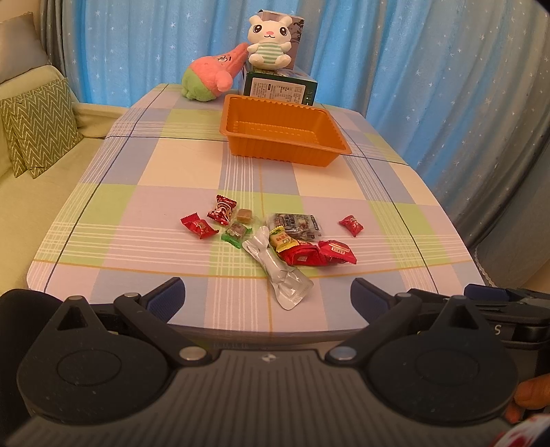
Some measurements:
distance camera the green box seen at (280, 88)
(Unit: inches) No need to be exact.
Around 26 in.
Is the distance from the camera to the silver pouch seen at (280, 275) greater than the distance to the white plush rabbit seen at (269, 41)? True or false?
False
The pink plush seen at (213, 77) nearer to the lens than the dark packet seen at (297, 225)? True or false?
False
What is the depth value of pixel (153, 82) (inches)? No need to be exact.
I'd estimate 41 in.
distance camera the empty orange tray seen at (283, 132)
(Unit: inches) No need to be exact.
It's 25 in away.
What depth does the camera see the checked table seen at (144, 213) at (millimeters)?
I'd estimate 369 mm.
